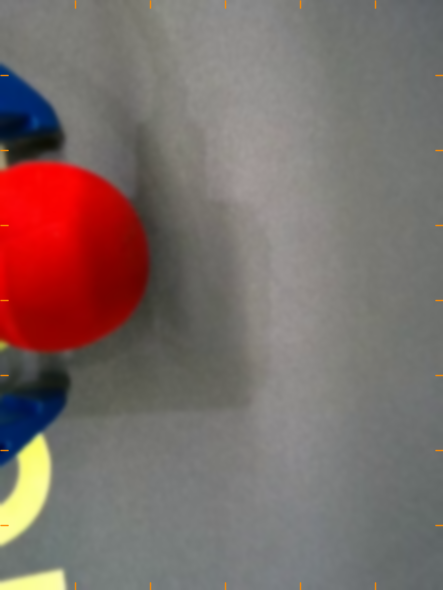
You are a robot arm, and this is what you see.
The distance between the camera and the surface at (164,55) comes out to 4.4in.
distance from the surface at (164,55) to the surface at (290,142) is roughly 2.1in
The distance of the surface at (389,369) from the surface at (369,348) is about 0.5in.
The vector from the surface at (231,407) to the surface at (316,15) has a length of 6.1in.
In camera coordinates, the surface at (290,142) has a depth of 4.8in.
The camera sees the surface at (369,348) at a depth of 5.2in.
